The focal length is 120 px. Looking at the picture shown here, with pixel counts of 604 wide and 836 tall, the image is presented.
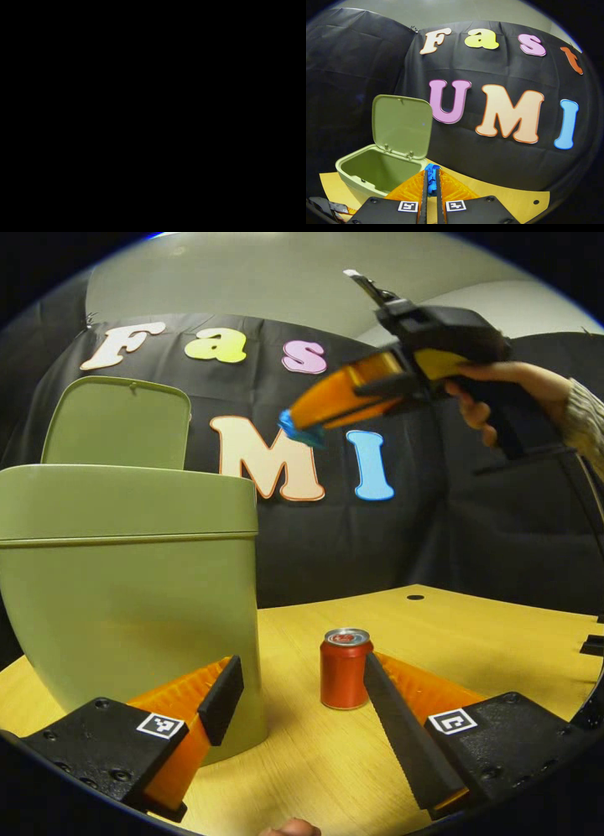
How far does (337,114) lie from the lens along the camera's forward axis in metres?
0.436

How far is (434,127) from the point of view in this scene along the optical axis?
746 mm

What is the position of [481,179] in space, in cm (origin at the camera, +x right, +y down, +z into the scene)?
(18.3, 45.0, 55.8)

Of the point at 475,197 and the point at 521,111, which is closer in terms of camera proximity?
the point at 475,197

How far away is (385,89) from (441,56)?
0.540m

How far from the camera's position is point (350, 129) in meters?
0.524

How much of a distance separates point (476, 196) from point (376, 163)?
1.269 ft

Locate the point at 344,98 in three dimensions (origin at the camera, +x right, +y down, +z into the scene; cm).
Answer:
(-71.9, -12.2, 47.8)

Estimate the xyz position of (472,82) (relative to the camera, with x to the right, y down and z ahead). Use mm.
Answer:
(107, -195, 646)

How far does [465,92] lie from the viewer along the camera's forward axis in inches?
26.00

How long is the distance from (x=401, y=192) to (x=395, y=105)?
0.255 m

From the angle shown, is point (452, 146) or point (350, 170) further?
point (452, 146)

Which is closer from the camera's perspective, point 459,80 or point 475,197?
point 475,197

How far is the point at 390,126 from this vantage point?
283 millimetres

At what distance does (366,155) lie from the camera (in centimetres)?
24.2

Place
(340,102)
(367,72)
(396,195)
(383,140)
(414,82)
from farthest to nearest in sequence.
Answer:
(414,82) → (367,72) → (340,102) → (383,140) → (396,195)

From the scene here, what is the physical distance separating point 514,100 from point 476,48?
0.456 meters

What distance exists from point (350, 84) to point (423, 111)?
2.275 feet

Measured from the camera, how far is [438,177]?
4.16 inches

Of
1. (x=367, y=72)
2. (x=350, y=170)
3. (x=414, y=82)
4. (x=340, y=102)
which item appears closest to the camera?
(x=350, y=170)

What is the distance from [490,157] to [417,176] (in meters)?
0.547

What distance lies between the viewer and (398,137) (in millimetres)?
291

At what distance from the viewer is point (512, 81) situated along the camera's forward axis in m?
0.539
